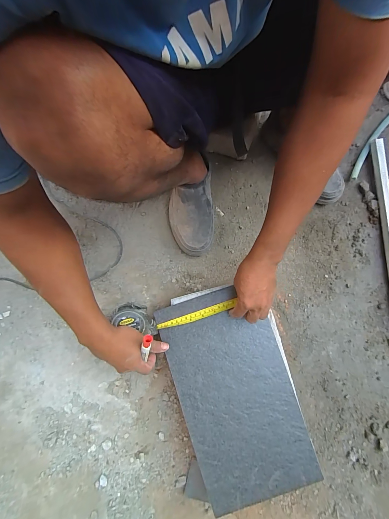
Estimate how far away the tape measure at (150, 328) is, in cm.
48.4
